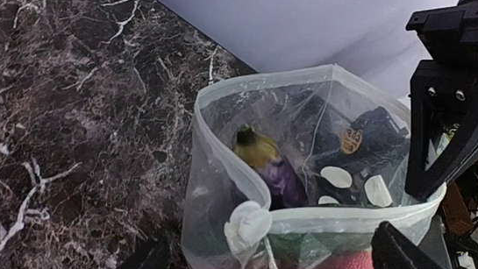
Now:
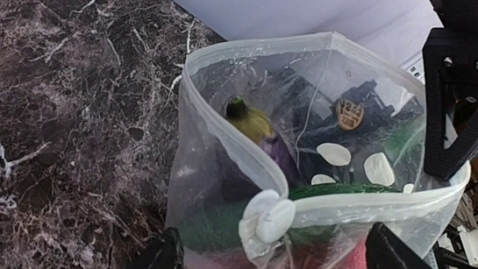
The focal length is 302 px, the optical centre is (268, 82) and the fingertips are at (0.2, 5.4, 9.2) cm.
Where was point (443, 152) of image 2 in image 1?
[422, 174]
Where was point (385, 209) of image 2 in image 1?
[354, 222]
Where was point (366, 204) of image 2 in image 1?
[335, 217]
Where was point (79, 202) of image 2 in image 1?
[106, 216]
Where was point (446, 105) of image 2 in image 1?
[431, 131]
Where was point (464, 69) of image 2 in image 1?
[448, 98]
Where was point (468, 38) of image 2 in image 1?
[450, 70]
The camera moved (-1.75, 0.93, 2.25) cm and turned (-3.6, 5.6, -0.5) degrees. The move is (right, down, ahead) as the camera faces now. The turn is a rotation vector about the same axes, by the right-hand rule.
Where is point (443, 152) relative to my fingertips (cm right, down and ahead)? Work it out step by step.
Same point in image 1: (422, 174)
Lens distortion: noticeable, but triangulation still works here
With the camera's turn undone = (422, 174) rotated by (3.6, -5.6, 0.5) degrees = (384, 151)
Parallax in x = 384 - 443 = -59 px
Pixels from centre = 384 - 268 = 116 px
Depth = (focal length * move right - pixels from centre * move ahead) / parallax = (302 * (-1.75) - 116 * 2.25) / (-59) = (-528.5 - 261) / (-59) = -789.5 / (-59) = 13.4 cm
Right of the camera: about 9.0 cm
Down from the camera: about 3.6 cm
From the fingertips = (right, down, depth) - fingertips = (9.0, 3.6, 13.4) - (0.2, 5.4, 9.2) = (8.8, -1.8, 4.2) cm
Is that point where the fingertips would close? no
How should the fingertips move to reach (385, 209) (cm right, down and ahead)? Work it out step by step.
Same point in image 1: (354, 222)
Lens distortion: noticeable, but triangulation still works here
With the camera's turn undone = (354, 222) rotated by (3.6, -5.6, 0.5) degrees = (320, 197)
Parallax in x = 320 - 385 = -65 px
Pixels from centre = 320 - 268 = 52 px
Depth = (focal length * move right - pixels from centre * move ahead) / parallax = (302 * (-1.75) - 52 * 2.25) / (-65) = (-528.5 - 117) / (-65) = -645.5 / (-65) = 9.9 cm
Right of the camera: about 4.3 cm
Down from the camera: about 4.7 cm
From the fingertips = (right, down, depth) - fingertips = (4.3, 4.7, 9.9) - (0.2, 5.4, 9.2) = (4.1, -0.7, 0.7) cm
Is that point where the fingertips would close? maybe
